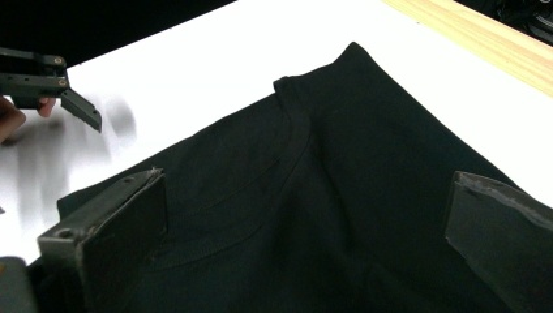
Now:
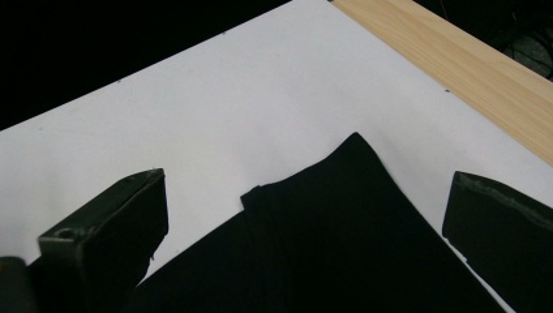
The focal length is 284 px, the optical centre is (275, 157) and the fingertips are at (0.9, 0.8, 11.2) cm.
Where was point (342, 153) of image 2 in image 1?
[345, 58]
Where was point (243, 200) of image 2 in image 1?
[275, 84]
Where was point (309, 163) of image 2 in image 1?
[323, 65]
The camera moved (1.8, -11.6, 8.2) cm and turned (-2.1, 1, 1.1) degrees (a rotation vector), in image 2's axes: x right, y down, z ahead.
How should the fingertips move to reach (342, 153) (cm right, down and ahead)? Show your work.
Match in image 1: (345, 58)
Lens distortion: small
With the camera's turn undone = (345, 58) rotated by (2.1, -1, -1.1) degrees = (339, 45)
Disparity in y = 45 − 153 = -108 px
Pixels from centre = 45 − 157 = -112 px
Depth = (focal length × move down − pixels from centre × move ahead) / disparity = (284 × (-11.6) − (-112) × 8.2) / (-108) = (-3294.4 − (-918.4)) / (-108) = -2376 / (-108) = 22.0 cm
Right of the camera = (x − centre x) × depth / focal length = (342 − 275) × 22.0 / 284 = 5.2 cm
Down from the camera = (y − centre y) × depth / focal length = (153 − 157) × 22.0 / 284 = -0.3 cm
From the fingertips = (right, down, depth) − fingertips = (5.2, -0.3, 22.0) − (0.9, 0.8, 11.2) = (4.3, -1.1, 10.8) cm
Between the fingers? no
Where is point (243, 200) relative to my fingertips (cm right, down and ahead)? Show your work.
Match in image 1: (275, 84)
Lens distortion: small
With the camera's turn undone = (275, 84) rotated by (2.1, -1, -1.1) degrees = (269, 73)
Disparity in y = 73 − 200 = -127 px
Pixels from centre = 73 − 157 = -84 px
Depth = (focal length × move down − pixels from centre × move ahead) / disparity = (284 × (-11.6) − (-84) × 8.2) / (-127) = (-3294.4 − (-688.8)) / (-127) = -2605.6 / (-127) = 20.5 cm
Right of the camera = (x − centre x) × depth / focal length = (243 − 275) × 20.5 / 284 = -2.3 cm
Down from the camera = (y − centre y) × depth / focal length = (200 − 157) × 20.5 / 284 = 3.1 cm
From the fingertips = (right, down, depth) − fingertips = (-2.3, 3.1, 20.5) − (0.9, 0.8, 11.2) = (-3.2, 2.3, 9.3) cm
Between the fingers? no
